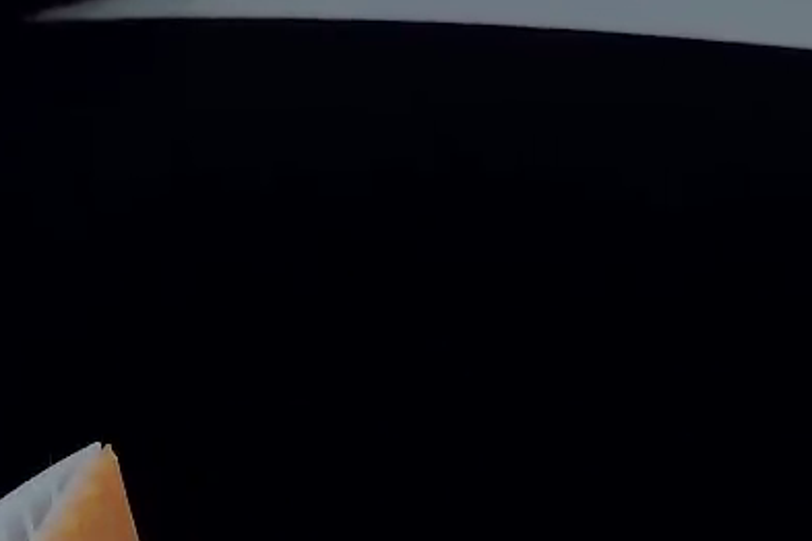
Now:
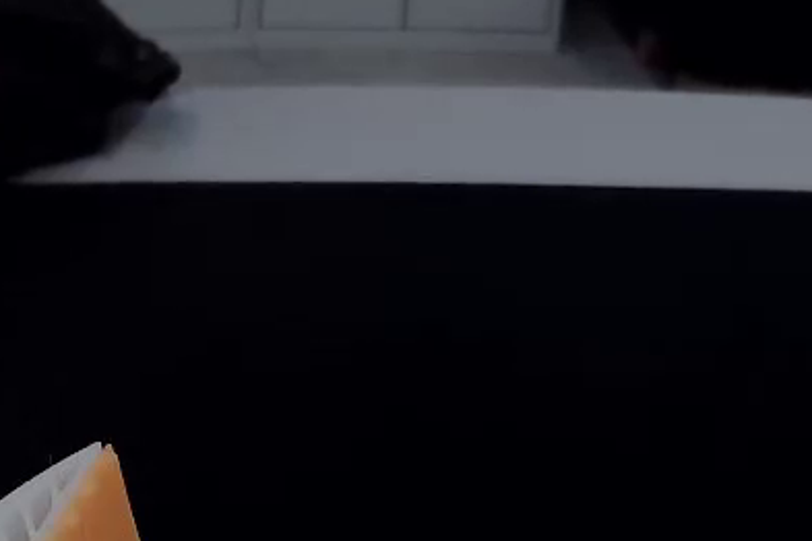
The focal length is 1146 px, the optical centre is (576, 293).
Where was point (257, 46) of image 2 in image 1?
out of view
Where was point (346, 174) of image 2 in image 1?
[372, 13]
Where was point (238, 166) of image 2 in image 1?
[260, 3]
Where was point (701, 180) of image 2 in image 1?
[738, 36]
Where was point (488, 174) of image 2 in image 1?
[520, 18]
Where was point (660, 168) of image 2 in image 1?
[695, 21]
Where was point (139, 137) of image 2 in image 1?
out of view
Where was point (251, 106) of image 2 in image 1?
out of view
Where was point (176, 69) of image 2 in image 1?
out of view
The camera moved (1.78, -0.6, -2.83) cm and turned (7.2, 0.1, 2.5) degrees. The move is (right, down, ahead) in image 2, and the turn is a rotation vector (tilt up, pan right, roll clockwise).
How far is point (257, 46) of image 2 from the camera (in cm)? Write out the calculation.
In image 1: out of view, so can't triangulate
Depth: about 347.7 cm
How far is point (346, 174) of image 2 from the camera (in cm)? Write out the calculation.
In image 1: (372, 13)
Lens distortion: too large to triangulate
Depth: about 85.7 cm
